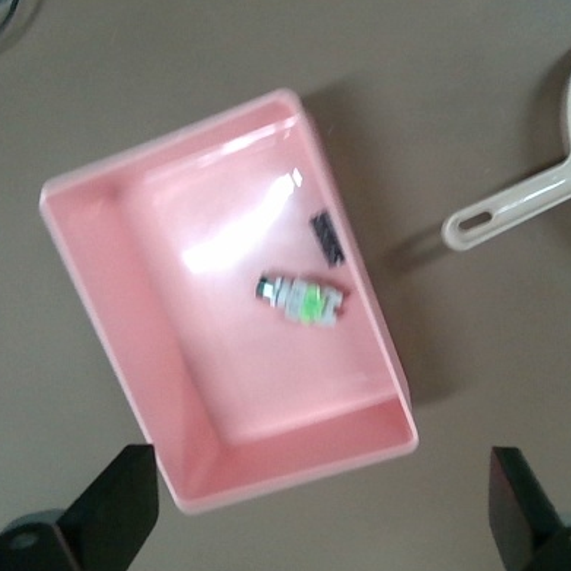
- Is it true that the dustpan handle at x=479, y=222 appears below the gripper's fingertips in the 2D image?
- No.
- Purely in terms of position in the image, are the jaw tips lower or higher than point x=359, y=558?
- The jaw tips are higher in the image.
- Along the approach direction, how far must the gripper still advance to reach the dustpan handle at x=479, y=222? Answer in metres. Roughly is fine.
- That'd be 0.39 metres.
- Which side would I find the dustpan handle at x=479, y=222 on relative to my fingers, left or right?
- My answer: right.
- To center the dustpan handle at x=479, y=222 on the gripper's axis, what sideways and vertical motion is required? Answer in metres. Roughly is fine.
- Move the gripper 0.13 metres to the right and 0.07 metres up.
